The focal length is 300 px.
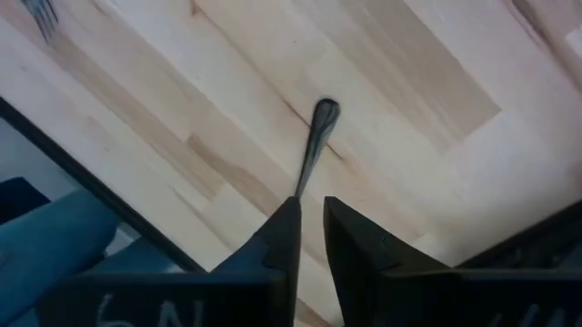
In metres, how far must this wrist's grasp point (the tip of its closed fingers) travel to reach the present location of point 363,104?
0.110

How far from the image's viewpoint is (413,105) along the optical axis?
0.189m

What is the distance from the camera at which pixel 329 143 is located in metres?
0.212

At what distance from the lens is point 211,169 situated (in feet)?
0.796

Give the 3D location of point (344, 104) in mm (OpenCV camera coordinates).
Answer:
(37, -37, 199)

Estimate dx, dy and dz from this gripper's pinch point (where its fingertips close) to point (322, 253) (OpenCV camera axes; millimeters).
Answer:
(17, 60, 141)

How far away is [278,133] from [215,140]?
0.051m

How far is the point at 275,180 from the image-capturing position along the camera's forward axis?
0.765 feet

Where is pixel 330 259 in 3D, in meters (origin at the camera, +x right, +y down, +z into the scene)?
(0.013, 0.031, 0.095)

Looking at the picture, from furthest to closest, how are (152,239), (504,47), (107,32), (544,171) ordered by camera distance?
(152,239)
(107,32)
(544,171)
(504,47)

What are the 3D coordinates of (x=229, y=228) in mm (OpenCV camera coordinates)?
(-53, 60, 262)

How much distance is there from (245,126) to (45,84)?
17.8 cm

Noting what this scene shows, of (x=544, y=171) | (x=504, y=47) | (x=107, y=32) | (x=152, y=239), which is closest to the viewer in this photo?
(x=504, y=47)

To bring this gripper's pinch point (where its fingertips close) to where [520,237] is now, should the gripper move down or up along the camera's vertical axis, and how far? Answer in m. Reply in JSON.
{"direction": "down", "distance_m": 0.035}

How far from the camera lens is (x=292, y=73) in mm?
198

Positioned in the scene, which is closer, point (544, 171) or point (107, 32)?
point (544, 171)

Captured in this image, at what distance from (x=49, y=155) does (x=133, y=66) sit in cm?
13.4

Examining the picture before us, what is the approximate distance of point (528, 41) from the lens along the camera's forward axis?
16.2 centimetres

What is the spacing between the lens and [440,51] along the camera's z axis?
174mm

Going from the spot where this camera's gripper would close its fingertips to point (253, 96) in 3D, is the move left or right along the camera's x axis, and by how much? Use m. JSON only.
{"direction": "left", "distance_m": 0.036}

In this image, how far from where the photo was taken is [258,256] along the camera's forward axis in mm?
64

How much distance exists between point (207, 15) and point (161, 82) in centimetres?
6.2

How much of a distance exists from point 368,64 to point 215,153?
13.1 centimetres

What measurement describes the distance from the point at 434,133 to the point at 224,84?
0.147m

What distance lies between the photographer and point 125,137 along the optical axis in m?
0.249

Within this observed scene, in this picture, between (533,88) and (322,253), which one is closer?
(533,88)
